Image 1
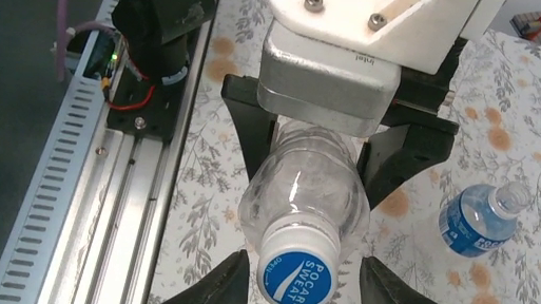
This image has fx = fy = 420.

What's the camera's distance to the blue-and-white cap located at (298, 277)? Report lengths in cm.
around 14.8 cm
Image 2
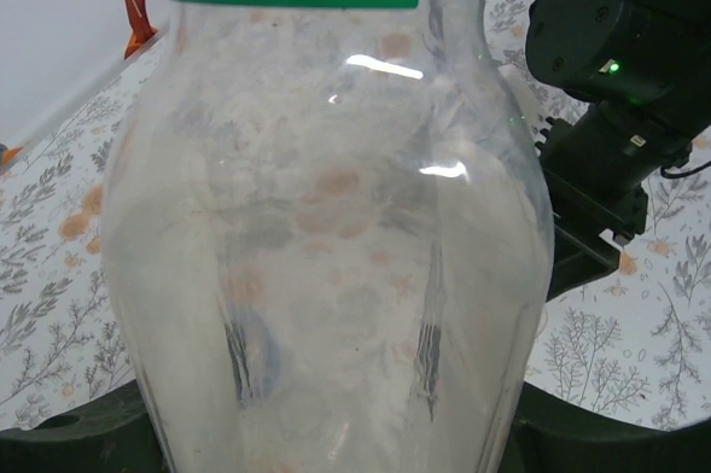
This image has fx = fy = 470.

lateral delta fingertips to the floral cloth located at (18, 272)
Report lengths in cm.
31.3 cm to the left
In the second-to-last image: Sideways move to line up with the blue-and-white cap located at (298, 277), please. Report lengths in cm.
0.2 cm to the left
